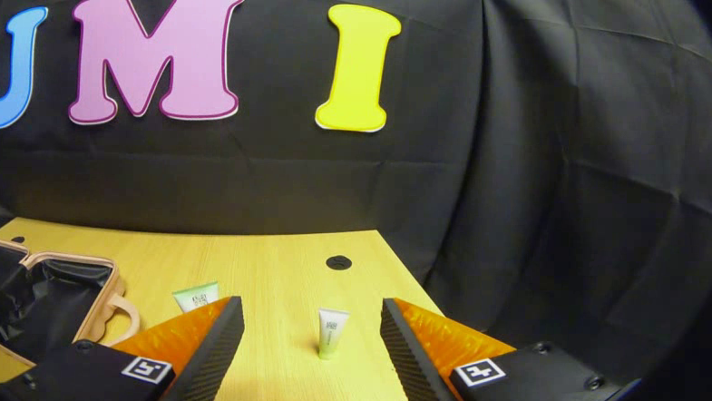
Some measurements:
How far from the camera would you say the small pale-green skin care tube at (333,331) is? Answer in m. 0.319 m.
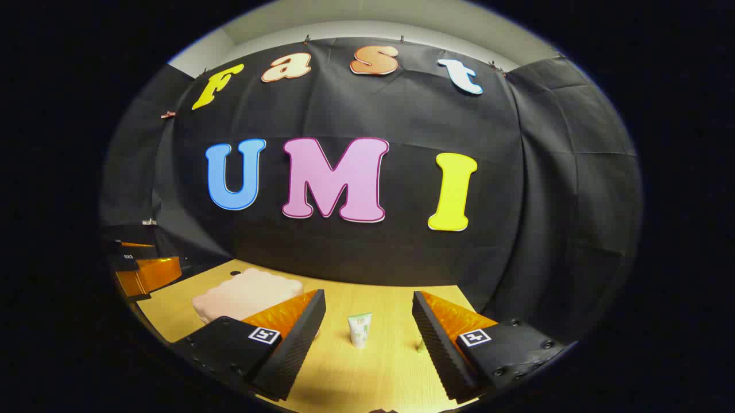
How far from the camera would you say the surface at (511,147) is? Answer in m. 0.551 m.
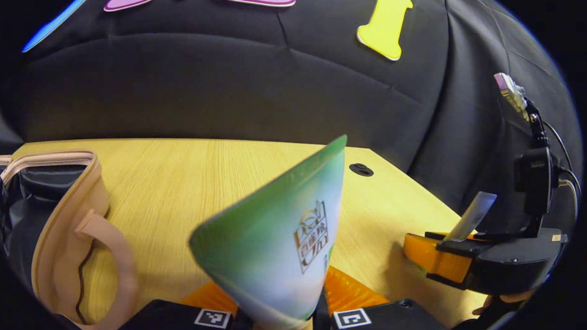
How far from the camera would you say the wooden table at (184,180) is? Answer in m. 0.258 m.
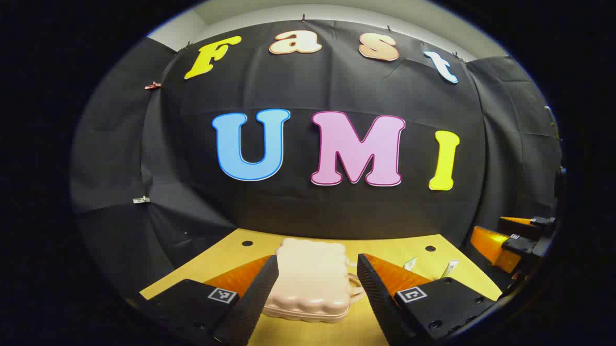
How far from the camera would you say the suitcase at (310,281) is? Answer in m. 0.287 m.
